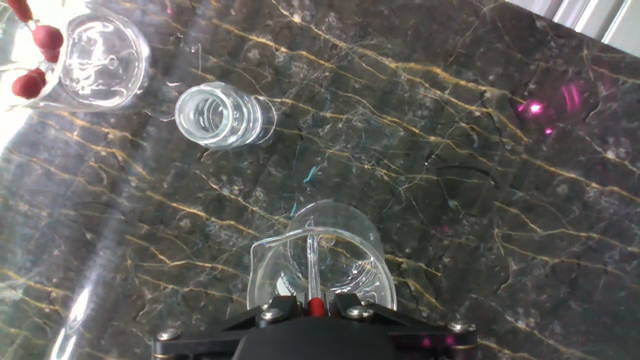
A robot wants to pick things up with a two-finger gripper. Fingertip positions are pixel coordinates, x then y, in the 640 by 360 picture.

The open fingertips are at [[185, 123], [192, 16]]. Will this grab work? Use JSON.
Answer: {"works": false, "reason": "finger_hits_object"}

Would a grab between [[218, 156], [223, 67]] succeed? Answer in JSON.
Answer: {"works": true}

